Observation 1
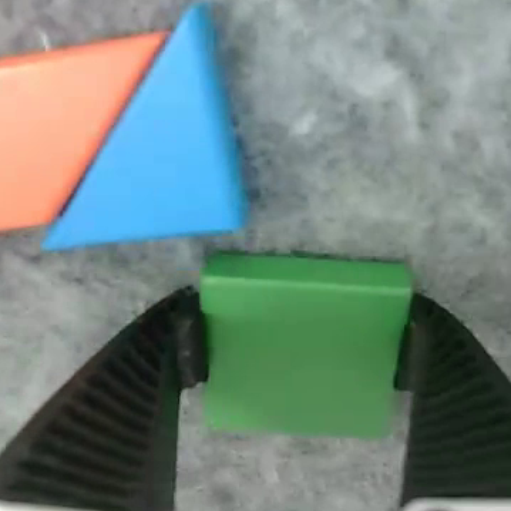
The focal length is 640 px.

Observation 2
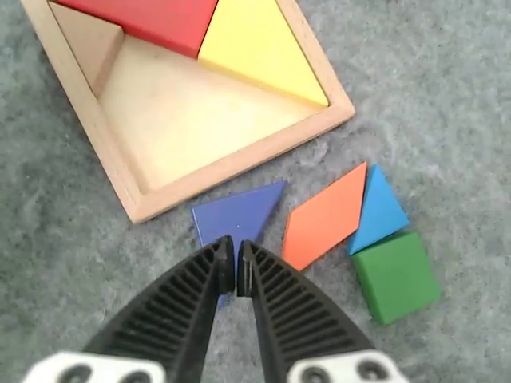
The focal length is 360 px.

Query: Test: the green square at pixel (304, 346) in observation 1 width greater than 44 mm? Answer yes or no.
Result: no
